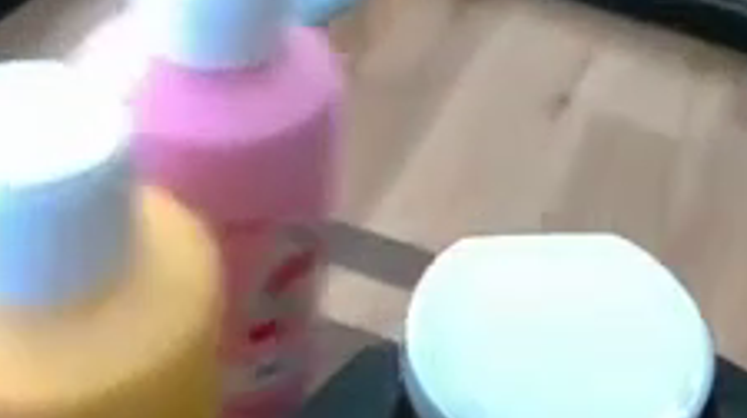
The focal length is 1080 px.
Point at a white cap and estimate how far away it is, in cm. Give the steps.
Position in the image: (556, 330)
Edge pixels: (413, 408), (702, 408)
Apparent size = 702 - 413 = 289 px
Physical size ~ 2.5 cm
Depth = focal length * physical size / apparent size = 1080 * 2.5 / 289 = 9.3 cm
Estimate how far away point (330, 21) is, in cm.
49.0
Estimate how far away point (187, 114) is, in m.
0.189
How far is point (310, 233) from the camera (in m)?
0.218
